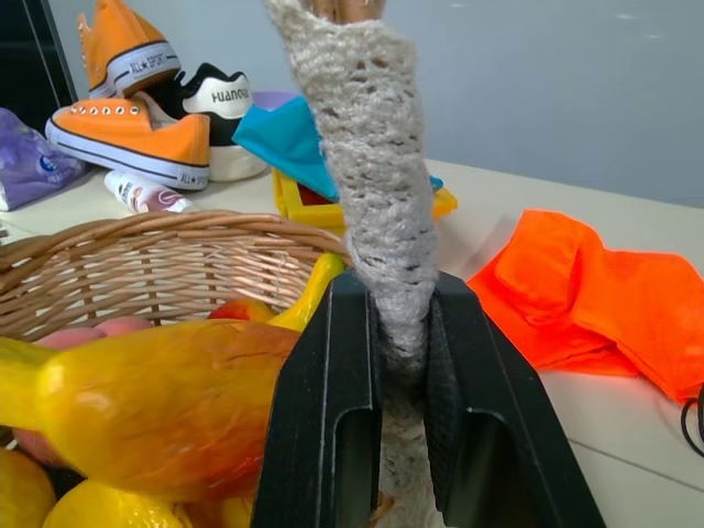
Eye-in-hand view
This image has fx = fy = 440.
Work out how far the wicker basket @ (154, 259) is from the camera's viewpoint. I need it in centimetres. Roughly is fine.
Around 24 centimetres.
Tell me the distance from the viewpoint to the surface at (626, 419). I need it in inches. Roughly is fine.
Around 9 inches.
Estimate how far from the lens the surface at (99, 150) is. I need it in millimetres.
Around 483 millimetres.
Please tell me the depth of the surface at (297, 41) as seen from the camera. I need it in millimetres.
Around 66 millimetres.
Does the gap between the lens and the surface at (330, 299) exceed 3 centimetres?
Yes.
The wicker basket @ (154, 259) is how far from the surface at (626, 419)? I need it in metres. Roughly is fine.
Around 0.27 metres.
